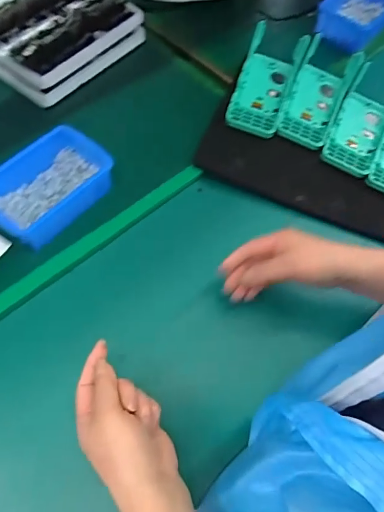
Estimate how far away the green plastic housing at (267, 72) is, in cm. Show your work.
Edges: (265, 20), (227, 125)
Physical size ≈ 16.7 cm
Apparent size = √((265 − 227)² + (125 − 20)²) = 112 px
Focal length ≈ 390 px
Distance = focal length × physical size ÷ apparent size = 390 × 16.7 ÷ 112 = 58.2 cm
